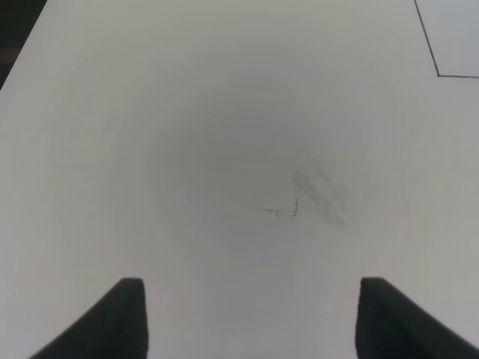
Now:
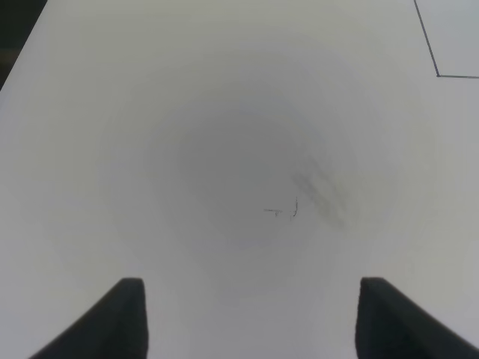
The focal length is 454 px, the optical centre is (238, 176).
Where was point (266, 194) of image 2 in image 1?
[267, 195]
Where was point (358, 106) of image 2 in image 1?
[358, 106]
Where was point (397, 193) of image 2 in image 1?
[397, 193]
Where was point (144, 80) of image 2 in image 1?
[145, 80]
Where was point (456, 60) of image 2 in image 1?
[456, 60]
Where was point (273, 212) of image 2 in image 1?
[273, 213]
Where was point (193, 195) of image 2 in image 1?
[193, 195]
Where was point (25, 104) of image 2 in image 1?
[25, 104]
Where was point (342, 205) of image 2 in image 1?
[342, 205]
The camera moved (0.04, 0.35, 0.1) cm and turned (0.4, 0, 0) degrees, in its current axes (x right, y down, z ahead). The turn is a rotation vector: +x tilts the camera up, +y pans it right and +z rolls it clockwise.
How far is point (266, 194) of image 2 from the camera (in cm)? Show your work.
In image 1: (267, 195)
Lens distortion: small
Without the rotation = (267, 195) rotated by (-0.4, 0, 0) degrees = (267, 198)
Parallax in y = 198 - 194 = 4 px, too small to triangulate
Estimated depth: about 40.7 cm
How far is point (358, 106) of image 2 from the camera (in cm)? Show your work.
In image 1: (358, 106)
Lens distortion: small
Without the rotation = (358, 106) rotated by (-0.4, 0, 0) degrees = (358, 109)
Parallax in y = 109 - 106 = 3 px, too small to triangulate
Estimated depth: about 46.2 cm
